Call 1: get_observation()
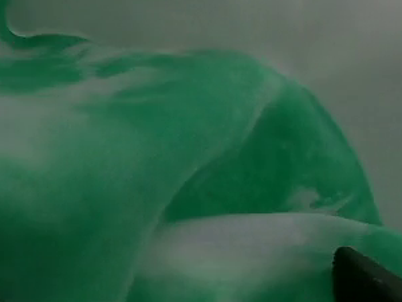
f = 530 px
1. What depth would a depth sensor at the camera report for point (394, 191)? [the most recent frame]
21.2 cm
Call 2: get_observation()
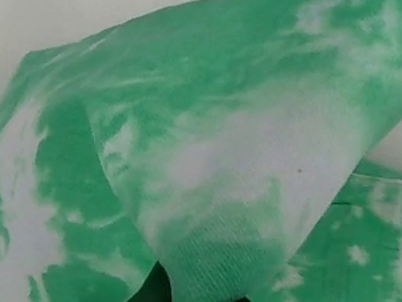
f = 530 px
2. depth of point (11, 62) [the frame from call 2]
39.7 cm
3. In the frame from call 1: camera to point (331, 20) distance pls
18.4 cm
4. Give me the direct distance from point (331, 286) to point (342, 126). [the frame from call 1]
7.5 cm
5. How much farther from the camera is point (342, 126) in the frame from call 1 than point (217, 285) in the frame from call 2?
10.1 cm
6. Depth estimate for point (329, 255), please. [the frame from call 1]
13.6 cm
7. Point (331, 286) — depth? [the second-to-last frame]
14.5 cm
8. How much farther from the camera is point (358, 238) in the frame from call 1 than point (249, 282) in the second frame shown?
3.7 cm
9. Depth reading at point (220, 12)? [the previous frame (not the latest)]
18.3 cm
